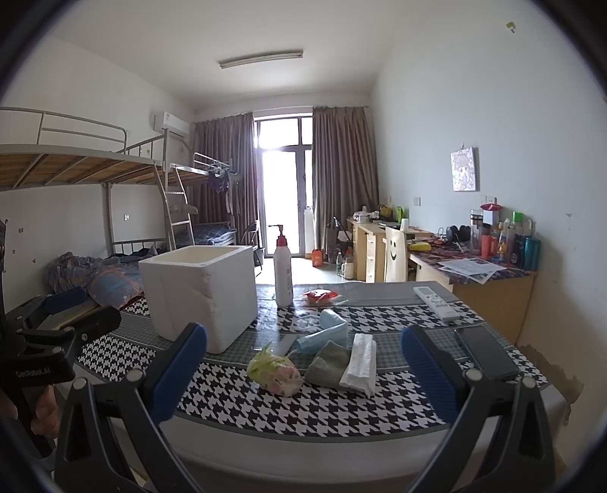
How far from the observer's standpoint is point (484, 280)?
2.116ft

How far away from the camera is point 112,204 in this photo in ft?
6.83

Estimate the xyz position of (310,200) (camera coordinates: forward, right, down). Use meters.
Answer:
(4.082, 0.110, -1.037)

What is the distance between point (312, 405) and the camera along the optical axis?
25.7 cm

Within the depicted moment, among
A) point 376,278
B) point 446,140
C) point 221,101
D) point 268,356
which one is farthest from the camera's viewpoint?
point 221,101

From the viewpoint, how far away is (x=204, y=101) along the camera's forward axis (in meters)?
3.35

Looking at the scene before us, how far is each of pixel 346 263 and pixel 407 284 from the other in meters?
2.38

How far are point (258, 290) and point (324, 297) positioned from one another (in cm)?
22.2

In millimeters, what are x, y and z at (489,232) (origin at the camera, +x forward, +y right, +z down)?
(963, 1013, -142)

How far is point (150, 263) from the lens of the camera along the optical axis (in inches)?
13.94

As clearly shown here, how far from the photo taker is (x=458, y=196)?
54.95 inches

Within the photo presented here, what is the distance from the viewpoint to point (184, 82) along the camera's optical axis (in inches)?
100.99

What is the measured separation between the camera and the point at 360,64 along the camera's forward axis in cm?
249.4

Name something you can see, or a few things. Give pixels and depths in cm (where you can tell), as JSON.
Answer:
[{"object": "pump bottle", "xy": [283, 274], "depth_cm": 54.1}, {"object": "crumpled yellow-green plastic bag", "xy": [274, 370], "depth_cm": 29.1}, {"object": "grey-green cloth", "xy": [327, 364], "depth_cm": 30.8}, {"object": "light blue mask", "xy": [327, 325]}, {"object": "white remote", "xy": [436, 303], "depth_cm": 47.6}, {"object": "cluttered desk", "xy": [474, 265], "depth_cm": 80.4}]

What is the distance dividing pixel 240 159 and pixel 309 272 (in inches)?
92.52

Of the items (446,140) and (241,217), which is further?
(241,217)

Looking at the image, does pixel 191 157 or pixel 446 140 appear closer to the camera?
pixel 446 140

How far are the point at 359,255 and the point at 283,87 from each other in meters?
3.16
